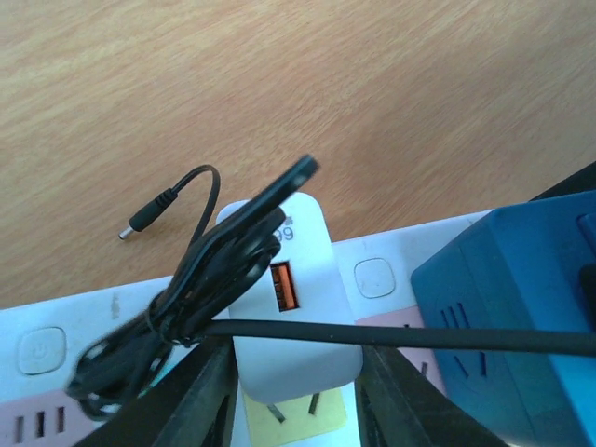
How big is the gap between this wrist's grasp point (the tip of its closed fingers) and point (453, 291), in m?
0.053

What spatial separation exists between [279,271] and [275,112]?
14.0 cm

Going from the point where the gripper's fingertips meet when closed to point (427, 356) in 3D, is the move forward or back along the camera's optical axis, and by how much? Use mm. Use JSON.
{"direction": "forward", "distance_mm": 39}

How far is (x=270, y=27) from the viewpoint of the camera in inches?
9.20

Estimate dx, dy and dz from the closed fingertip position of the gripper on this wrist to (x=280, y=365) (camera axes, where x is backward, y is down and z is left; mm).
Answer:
(13, -1, 4)

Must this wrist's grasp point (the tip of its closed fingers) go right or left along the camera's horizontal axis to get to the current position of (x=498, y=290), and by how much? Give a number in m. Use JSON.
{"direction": "right", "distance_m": 0.051}

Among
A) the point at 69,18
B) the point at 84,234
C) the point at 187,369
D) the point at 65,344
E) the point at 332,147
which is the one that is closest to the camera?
the point at 187,369

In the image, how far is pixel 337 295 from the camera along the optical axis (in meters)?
0.089

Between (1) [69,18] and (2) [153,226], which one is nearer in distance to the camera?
(2) [153,226]

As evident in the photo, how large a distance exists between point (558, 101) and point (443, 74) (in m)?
0.072

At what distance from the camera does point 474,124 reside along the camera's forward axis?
213 mm

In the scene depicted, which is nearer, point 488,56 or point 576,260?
point 576,260

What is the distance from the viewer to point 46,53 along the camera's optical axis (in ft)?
0.710

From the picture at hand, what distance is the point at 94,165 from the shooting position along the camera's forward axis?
19.0cm

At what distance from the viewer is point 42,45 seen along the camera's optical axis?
219 millimetres

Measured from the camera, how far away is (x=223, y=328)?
0.258ft

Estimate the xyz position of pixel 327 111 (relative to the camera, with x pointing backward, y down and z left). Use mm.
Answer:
(-211, -63, -19)

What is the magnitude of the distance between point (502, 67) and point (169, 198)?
8.63 inches

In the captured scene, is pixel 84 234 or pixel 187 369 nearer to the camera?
pixel 187 369

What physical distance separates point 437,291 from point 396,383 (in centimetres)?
6.4

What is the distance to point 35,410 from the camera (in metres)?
0.120

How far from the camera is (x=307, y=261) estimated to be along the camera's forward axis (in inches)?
3.60

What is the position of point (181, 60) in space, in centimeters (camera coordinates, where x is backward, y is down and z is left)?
(-21.9, -9.7, 6.9)

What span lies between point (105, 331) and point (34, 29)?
0.673ft

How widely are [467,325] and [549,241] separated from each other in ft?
0.111

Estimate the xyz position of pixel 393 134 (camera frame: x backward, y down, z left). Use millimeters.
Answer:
(-207, -49, -56)

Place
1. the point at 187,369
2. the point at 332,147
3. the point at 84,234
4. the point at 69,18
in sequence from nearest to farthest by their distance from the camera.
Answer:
the point at 187,369, the point at 84,234, the point at 332,147, the point at 69,18
